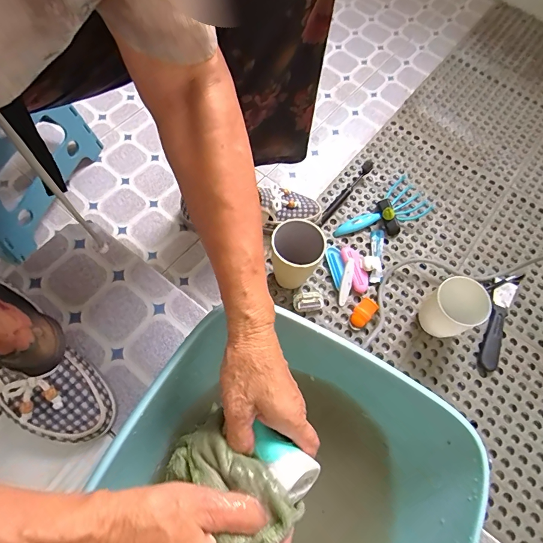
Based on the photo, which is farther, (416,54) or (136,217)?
(416,54)

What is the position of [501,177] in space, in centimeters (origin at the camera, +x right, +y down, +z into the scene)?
(47.9, -19.7, 77.2)

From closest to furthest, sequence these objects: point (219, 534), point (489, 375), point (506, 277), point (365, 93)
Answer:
point (219, 534) → point (489, 375) → point (506, 277) → point (365, 93)

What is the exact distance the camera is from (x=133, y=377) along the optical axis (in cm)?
46.1

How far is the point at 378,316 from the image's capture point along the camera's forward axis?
2.040 ft

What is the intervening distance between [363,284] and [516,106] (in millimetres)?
654

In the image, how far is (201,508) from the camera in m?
0.26

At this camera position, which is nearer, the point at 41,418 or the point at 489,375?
the point at 41,418

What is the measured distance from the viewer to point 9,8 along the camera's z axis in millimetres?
205

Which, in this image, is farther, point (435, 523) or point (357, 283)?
point (357, 283)

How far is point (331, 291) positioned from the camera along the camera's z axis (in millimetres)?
638

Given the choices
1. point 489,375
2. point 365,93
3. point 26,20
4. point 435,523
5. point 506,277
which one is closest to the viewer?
point 26,20

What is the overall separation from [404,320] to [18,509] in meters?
0.56

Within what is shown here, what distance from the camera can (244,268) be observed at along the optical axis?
12.28 inches

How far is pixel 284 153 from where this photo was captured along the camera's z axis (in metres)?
0.54

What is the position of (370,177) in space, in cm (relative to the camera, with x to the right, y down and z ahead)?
(20.0, -19.0, 74.5)

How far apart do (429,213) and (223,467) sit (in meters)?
0.62

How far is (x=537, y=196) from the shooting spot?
0.75 m

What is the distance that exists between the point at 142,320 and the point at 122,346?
0.04m

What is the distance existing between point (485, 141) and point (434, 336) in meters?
0.51

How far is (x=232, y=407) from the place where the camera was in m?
0.30

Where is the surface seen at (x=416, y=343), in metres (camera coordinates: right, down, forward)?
(0.240, 0.119, 0.613)

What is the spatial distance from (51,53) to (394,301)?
0.57 m
